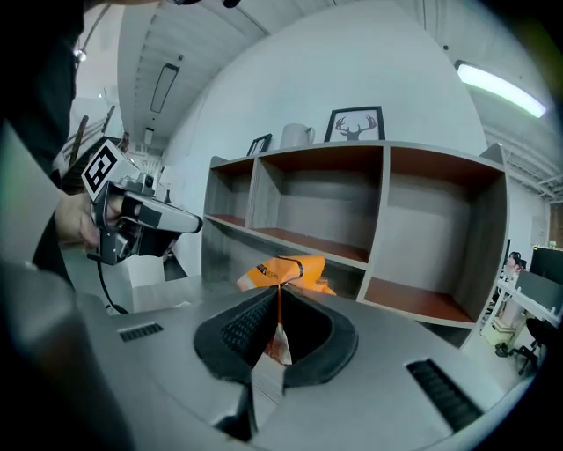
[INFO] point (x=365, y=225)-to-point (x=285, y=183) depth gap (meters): 0.14
